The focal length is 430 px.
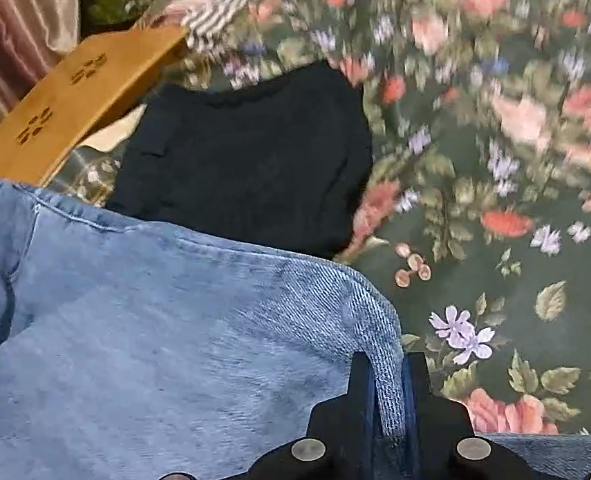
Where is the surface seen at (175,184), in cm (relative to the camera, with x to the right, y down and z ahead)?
(-9.9, -4.6, 34.0)

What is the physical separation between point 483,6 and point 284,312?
0.34 meters

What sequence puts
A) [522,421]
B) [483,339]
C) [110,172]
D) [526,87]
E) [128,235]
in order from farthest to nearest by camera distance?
[110,172], [526,87], [128,235], [483,339], [522,421]

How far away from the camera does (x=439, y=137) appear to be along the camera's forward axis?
9.35 inches

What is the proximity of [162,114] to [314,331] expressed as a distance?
1.027 ft

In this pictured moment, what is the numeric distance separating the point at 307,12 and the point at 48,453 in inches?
18.16

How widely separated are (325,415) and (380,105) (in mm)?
304

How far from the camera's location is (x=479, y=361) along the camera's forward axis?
0.15m

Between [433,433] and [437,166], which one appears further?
[437,166]

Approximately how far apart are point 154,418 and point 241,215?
0.17 meters

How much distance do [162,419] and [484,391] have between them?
119 millimetres

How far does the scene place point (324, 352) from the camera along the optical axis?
0.492ft

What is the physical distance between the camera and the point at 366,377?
0.10 metres

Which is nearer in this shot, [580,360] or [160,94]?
[580,360]

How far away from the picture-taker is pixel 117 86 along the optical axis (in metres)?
0.57

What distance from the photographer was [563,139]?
0.808ft

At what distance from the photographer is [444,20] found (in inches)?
13.25

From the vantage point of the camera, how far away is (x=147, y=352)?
165 mm

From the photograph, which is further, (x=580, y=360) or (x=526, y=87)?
(x=526, y=87)

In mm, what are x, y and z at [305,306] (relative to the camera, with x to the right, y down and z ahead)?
(4, 25, 158)

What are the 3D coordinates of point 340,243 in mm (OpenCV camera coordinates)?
(23, 2, 219)

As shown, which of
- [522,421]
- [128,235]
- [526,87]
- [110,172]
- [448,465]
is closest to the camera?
[448,465]

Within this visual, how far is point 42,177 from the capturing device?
502 millimetres
